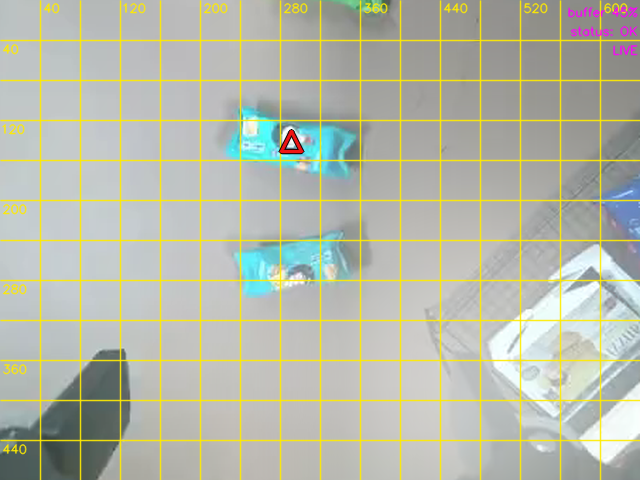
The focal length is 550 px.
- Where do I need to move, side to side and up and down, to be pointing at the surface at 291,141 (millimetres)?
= left by 26; up by 31
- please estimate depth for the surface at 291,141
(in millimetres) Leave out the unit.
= 562
